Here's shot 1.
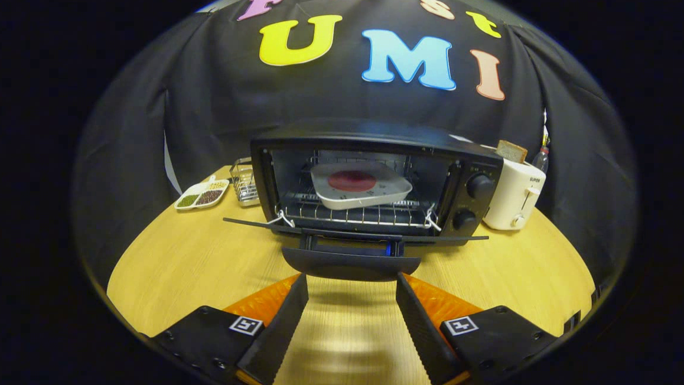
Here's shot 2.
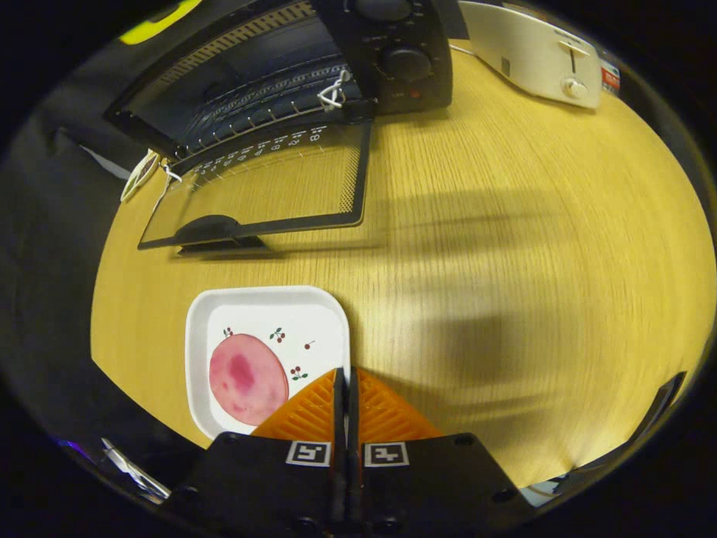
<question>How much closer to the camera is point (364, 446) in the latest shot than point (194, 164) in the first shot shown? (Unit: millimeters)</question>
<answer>663</answer>
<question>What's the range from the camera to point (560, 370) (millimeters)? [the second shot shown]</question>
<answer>117</answer>
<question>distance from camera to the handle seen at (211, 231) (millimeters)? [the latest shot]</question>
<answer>173</answer>
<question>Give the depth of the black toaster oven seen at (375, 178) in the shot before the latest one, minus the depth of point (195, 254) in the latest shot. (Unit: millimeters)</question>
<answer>93</answer>
